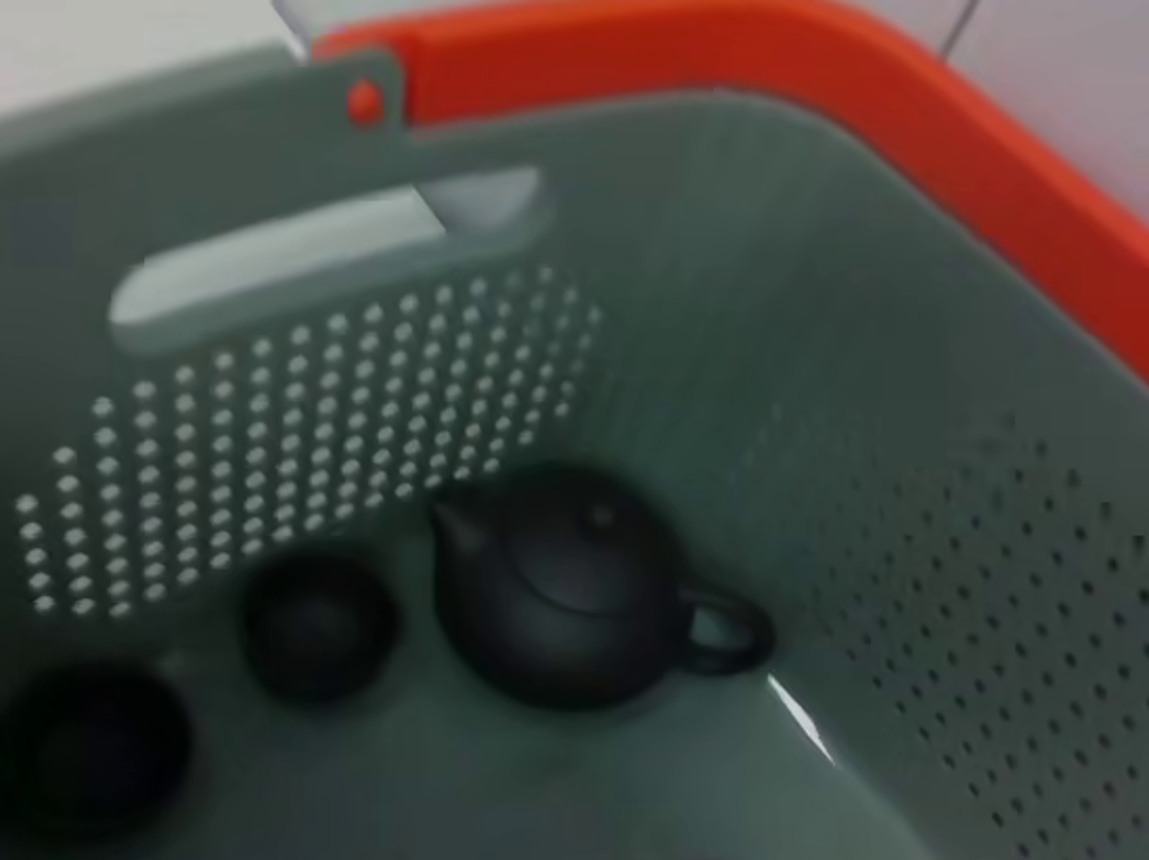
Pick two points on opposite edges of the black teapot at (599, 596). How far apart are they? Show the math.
Physical size ≈ 7.4 cm
Edge pixels: (569, 466), (623, 700)
Apparent size = √((623 − 569)² + (700 − 466)²) = 240 px
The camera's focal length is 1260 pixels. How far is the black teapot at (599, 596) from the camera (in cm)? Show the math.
Depth = focal length × physical size / apparent size = 1260 × 7.4 / 240 = 38.9 cm
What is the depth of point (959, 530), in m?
0.34
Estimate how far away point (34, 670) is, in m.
0.35
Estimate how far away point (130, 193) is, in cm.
25.5
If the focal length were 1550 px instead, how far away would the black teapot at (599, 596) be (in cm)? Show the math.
Depth = focal length × physical size / apparent size = 1550 × 7.4 / 240 = 47.8 cm
